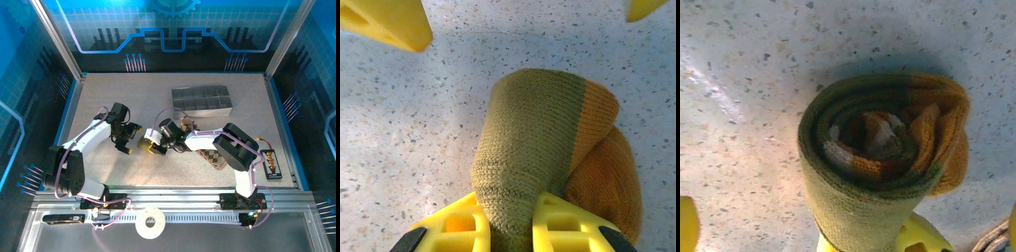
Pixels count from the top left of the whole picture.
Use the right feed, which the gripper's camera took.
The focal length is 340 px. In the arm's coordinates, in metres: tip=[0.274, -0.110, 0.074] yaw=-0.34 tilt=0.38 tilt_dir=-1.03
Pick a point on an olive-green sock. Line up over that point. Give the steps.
Olive-green sock: at (874, 162)
Going straight down, the gripper lands at: (806, 75)
Offset right in the picture ≈ 0.015 m
Offset up in the picture ≈ -0.010 m
Picture right, in the arm's axes = (cos(yaw), sin(yaw)) = (cos(-0.34), sin(-0.34)) = (0.943, -0.333)
Picture up, in the arm's axes = (-sin(yaw), cos(yaw)) = (0.333, 0.943)
Move = offset right × picture right + offset up × picture up = 0.015 × (0.943, -0.333) + (-0.010) × (0.333, 0.943) = (0.011, -0.014) m
Goal = tip + move = (0.274, -0.110) + (0.011, -0.014) = (0.285, -0.124) m
Distance to move = √(0.011² + (-0.014)²) = 0.018 m
Lined up already (within 0.02 m)? 0.018 < 0.02, so yes
